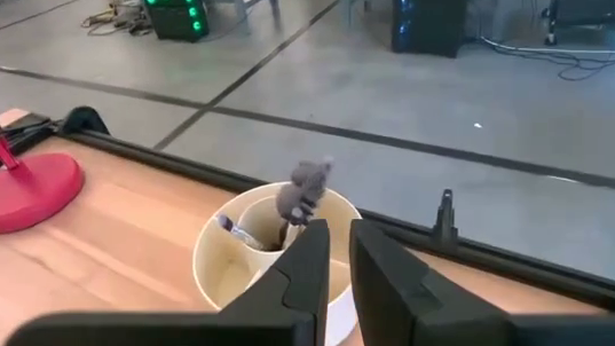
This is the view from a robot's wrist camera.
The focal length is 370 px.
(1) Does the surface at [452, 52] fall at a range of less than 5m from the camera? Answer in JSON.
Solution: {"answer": true}
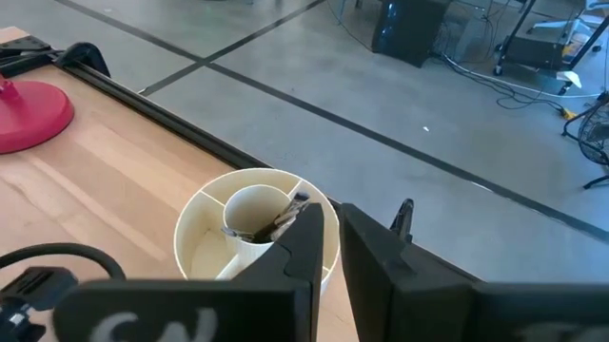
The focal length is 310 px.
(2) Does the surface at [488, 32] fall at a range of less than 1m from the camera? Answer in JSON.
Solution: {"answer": false}
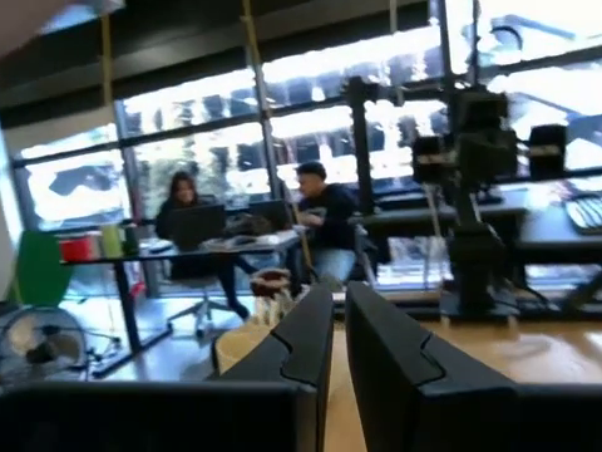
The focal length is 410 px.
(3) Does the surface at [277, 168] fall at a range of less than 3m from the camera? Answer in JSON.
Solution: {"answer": false}
